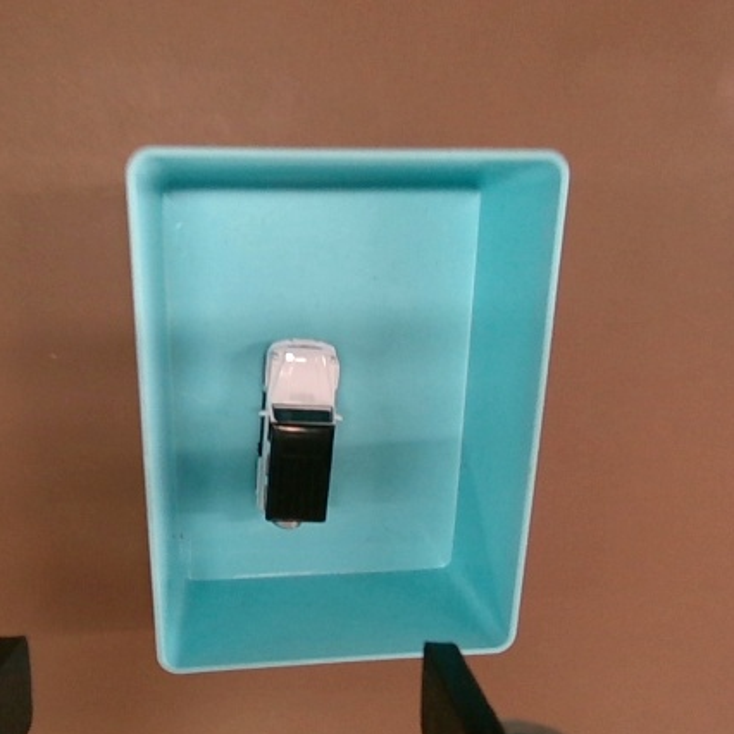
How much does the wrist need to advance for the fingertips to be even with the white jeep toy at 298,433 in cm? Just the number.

26.9

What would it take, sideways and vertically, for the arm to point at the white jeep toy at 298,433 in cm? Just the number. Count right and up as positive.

+2.8, +1.8

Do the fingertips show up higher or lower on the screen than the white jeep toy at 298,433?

lower

